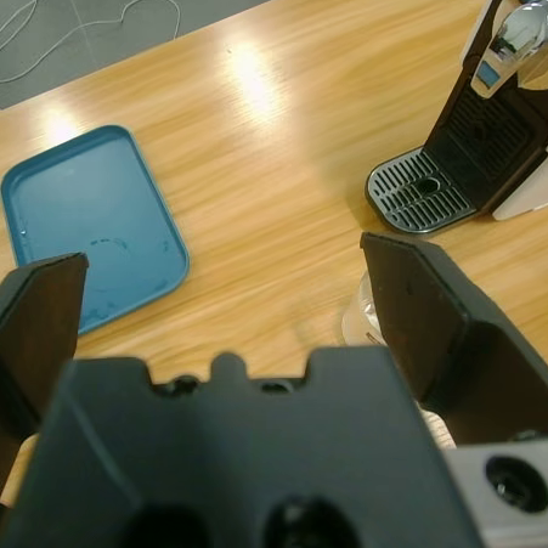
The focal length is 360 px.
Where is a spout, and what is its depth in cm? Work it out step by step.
Position in the image: (524, 32)
Opposite edges: (500, 27), (546, 67)
Apparent span = sqrt((546 - 500)^2 + (67 - 27)^2) = 61 px
Real span: about 3.5 cm
Distance from the camera = focal length * real span / apparent span = 360 * 3.5 / 61 = 20.7 cm
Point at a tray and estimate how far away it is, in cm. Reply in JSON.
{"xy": [95, 226], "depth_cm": 40.1}
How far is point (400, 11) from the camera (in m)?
0.460
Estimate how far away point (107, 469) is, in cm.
4.4
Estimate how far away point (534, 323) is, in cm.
30.6
